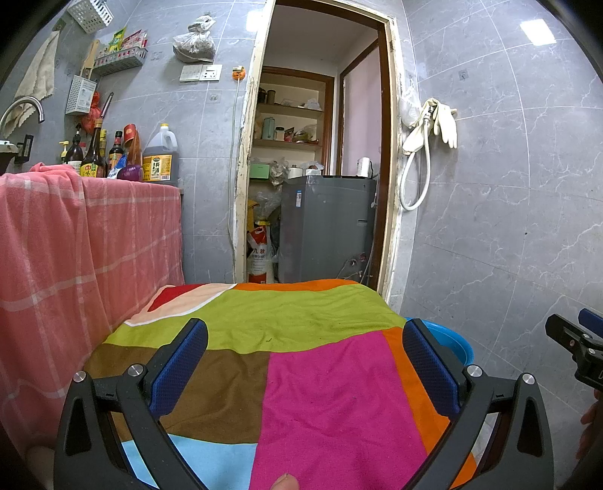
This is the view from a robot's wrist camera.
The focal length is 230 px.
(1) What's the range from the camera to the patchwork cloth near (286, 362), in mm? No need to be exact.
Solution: 276 millimetres.
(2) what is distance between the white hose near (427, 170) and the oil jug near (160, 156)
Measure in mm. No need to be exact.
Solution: 1077 millimetres.
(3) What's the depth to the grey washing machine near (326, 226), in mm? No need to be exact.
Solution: 1352 millimetres.
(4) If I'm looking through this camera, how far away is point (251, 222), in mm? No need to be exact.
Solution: 1788 millimetres.
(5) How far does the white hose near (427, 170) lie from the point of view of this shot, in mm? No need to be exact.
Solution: 878 millimetres.
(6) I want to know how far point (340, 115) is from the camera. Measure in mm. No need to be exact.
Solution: 1899 millimetres.
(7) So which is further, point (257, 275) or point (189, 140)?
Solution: Point (257, 275).
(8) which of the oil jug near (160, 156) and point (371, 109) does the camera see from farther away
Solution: Point (371, 109).
